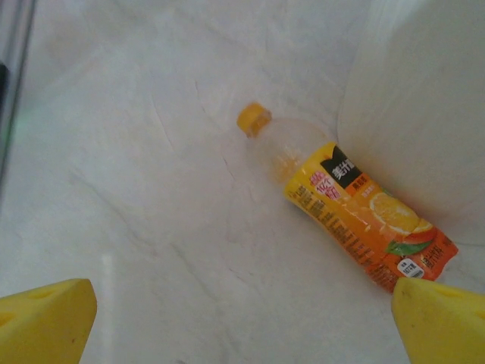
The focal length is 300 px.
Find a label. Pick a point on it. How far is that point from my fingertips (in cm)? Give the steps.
Where the fingertips would meet: pixel (243, 295), depth ~ 9.3 cm
Label: pixel (381, 233), depth ~ 20.9 cm
Ahead = object depth - fingertip depth = 20.9 - 9.3 = 11.6 cm
Right of the fingertips ~ 9.9 cm
Down from the fingertips ~ 0.0 cm
Distance = sqrt(ahead**2 + right**2 + down**2) = sqrt(11.6**2 + 9.9**2 + 0.0**2) = 15.3 cm
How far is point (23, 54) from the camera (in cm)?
38.6
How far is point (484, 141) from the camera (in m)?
0.153
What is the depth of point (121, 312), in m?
0.247
